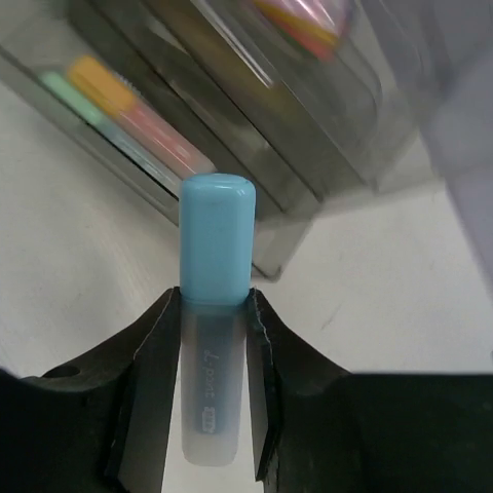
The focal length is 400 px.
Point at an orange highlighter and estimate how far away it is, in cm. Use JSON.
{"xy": [95, 81], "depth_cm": 26.2}
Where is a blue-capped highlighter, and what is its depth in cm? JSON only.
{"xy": [218, 202], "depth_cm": 11.9}
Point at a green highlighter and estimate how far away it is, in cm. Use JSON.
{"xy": [51, 79], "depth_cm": 25.0}
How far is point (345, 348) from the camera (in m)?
0.414
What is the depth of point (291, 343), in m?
0.092
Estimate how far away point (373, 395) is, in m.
0.032
